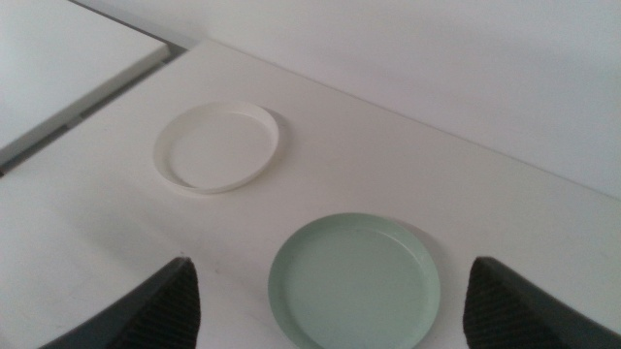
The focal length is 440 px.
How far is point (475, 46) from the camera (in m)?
0.528
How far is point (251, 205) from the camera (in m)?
0.583
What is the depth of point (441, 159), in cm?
61.3
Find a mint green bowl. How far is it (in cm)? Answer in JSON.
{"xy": [354, 290], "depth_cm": 49.0}
